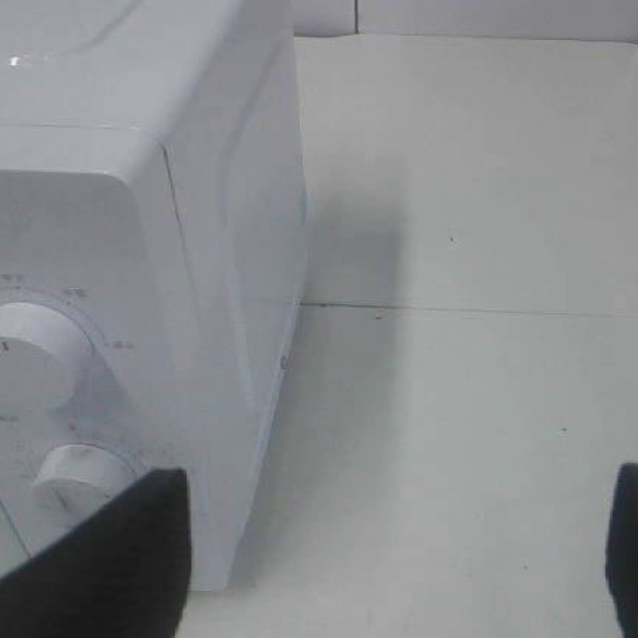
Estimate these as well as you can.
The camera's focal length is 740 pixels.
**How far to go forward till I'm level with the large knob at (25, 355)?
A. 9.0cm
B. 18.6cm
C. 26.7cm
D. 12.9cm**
D

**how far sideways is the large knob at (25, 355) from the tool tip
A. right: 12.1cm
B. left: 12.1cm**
B

